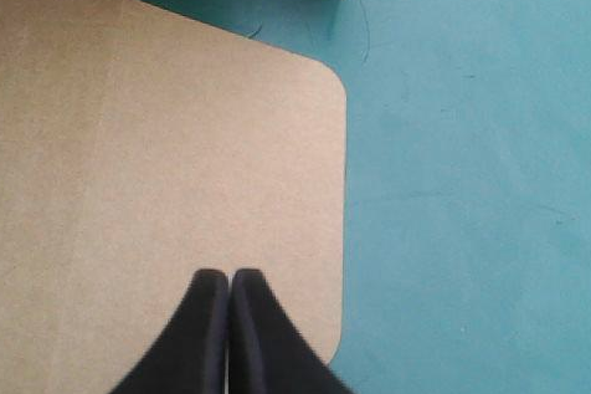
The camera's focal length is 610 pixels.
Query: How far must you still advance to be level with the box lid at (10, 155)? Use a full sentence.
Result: The fingertips would draw level with the box lid at (10, 155) after a forward move of 4.9 in.
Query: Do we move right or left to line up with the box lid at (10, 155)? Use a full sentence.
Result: For alignment with the box lid at (10, 155), the direction of travel is left.
